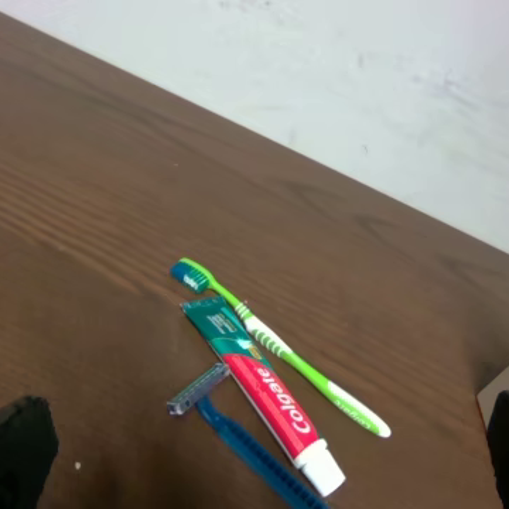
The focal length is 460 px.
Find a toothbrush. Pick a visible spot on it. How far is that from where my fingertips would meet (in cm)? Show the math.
Where the fingertips would meet: at (256, 418), depth ≈ 9.5 cm
Toothbrush: at (190, 270), depth ≈ 33.3 cm
Forward = object depth − fingertip depth = 33.3 − 9.5 = 23.8 cm
Right of the fingertips ≈ -5.1 cm
Down from the fingertips ≈ -2.3 cm
Straight-line distance = √(forward² + right² + down²) = √(23.8² + (-5.1)² + (-2.3)²) = 24.4 cm
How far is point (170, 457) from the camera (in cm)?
23.5
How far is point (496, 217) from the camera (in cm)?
58.5
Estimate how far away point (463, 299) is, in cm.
47.1
